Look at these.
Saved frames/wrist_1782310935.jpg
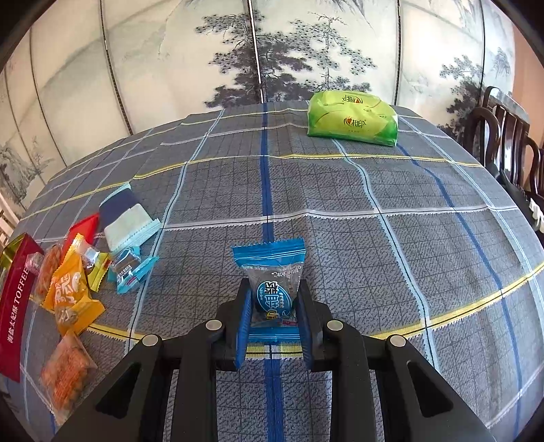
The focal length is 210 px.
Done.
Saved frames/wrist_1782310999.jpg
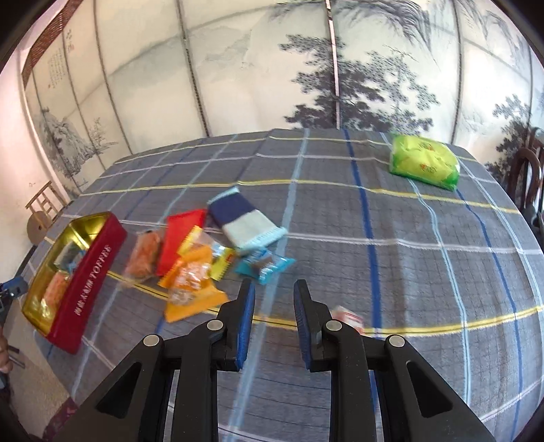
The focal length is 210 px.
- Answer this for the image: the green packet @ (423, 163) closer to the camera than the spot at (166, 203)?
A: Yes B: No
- A
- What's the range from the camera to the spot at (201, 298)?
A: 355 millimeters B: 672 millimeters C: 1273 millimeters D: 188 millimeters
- D
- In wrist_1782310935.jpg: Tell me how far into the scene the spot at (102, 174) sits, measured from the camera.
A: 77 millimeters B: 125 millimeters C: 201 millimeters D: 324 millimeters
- D
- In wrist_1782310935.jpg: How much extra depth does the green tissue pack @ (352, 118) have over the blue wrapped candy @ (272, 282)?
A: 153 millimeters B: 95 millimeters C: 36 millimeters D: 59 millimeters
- A
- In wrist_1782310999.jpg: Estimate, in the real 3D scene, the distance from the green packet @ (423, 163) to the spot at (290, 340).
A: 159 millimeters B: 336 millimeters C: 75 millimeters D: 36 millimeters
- B
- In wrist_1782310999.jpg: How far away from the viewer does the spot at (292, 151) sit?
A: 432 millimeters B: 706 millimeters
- A
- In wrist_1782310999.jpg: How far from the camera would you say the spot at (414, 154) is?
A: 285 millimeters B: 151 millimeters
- A
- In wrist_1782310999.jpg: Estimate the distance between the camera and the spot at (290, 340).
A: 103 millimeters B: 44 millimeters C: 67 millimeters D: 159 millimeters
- D
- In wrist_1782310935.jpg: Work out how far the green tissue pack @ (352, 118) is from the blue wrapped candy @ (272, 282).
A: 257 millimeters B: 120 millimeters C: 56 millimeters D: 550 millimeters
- A
